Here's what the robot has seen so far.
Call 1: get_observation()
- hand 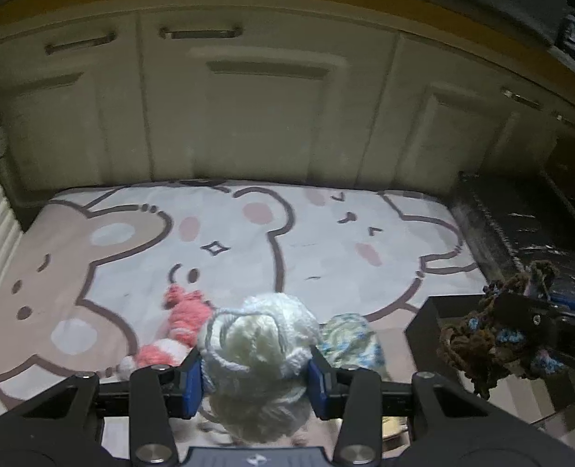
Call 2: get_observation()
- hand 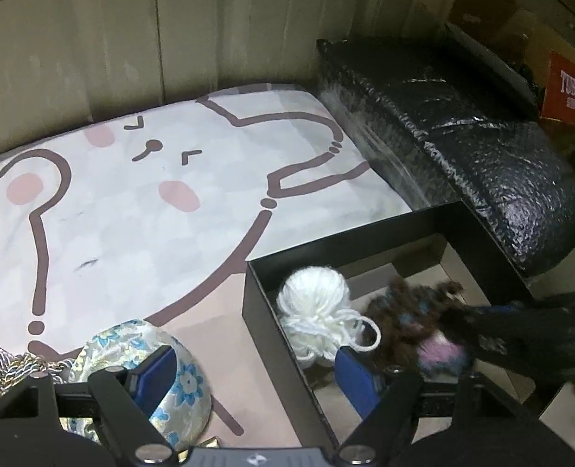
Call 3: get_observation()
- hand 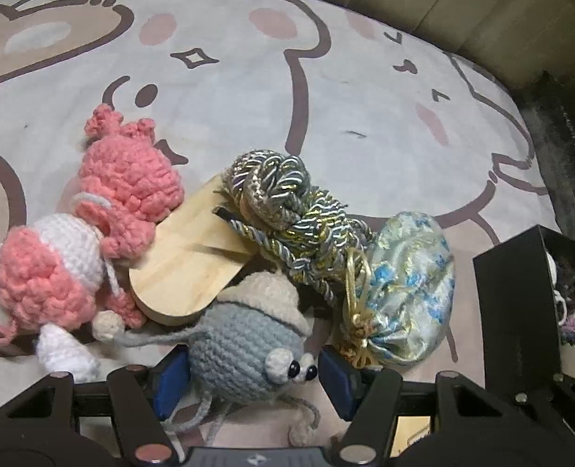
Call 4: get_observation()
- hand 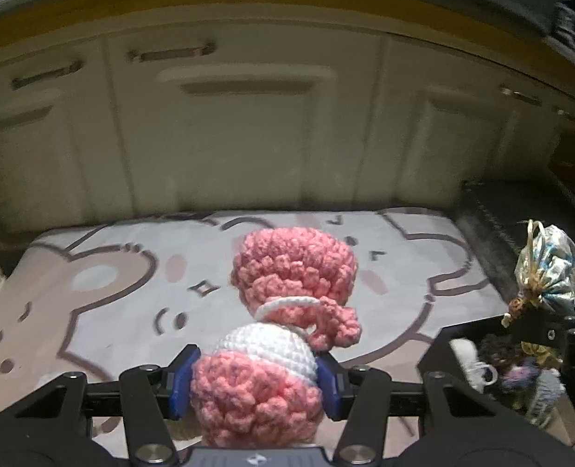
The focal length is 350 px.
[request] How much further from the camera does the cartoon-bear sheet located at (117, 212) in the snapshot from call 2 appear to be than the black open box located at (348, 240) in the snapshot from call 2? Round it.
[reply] It's 5 cm deeper.
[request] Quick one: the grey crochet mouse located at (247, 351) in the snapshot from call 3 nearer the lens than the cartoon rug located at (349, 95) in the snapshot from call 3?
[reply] yes
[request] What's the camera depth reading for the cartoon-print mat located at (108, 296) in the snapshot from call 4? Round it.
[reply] About 39 cm.
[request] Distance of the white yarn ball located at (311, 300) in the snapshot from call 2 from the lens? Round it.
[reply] It's about 20 cm away.
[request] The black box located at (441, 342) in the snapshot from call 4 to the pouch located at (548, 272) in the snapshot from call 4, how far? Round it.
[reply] About 18 cm apart.
